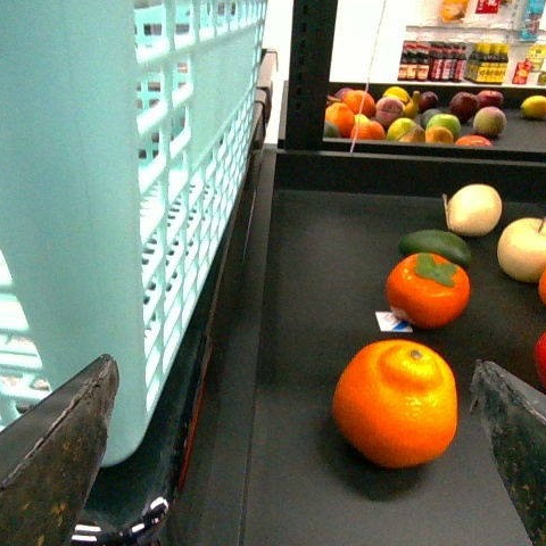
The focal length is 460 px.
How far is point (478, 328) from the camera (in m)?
0.52
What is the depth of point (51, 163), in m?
0.11
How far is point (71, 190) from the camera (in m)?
0.11
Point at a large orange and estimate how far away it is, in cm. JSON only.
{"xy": [396, 403], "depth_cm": 30.2}
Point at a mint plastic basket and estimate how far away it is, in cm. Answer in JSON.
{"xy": [60, 204], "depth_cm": 11.4}
